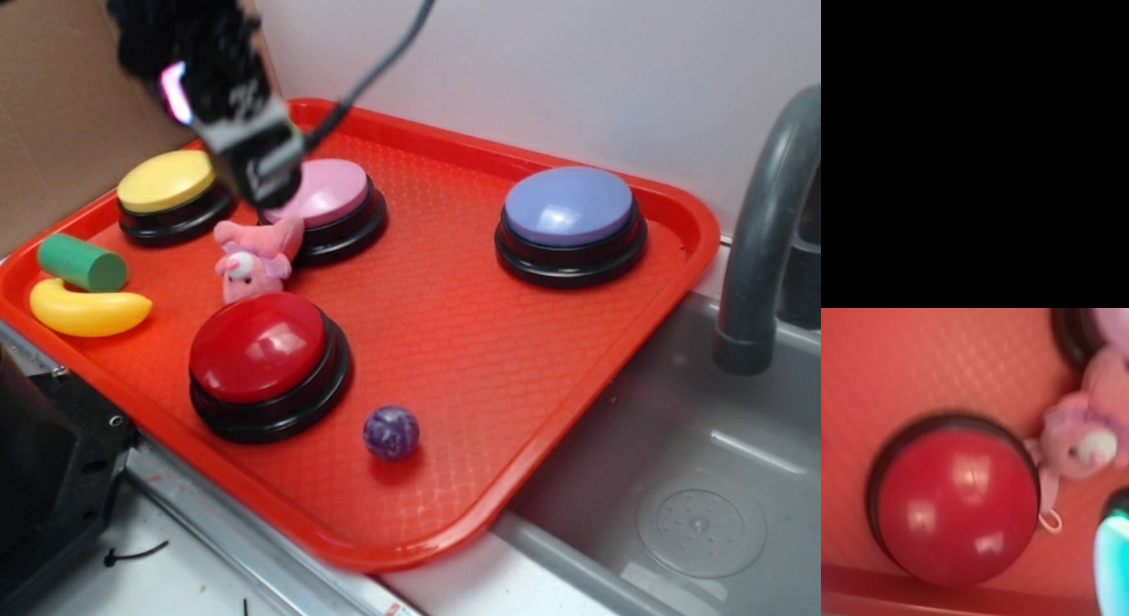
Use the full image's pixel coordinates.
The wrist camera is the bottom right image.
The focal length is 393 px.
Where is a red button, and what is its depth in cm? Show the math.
Position in the image: (955, 502)
Edge pixels: (953, 412), (953, 585)
Span in the image = 585 - 412 = 173 px
True span ≈ 7.5 cm
Depth = focal length × true span / span in the image = 393 × 7.5 / 173 = 17.0 cm
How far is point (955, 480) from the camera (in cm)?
16.0
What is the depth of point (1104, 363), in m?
0.176
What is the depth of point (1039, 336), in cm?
21.1
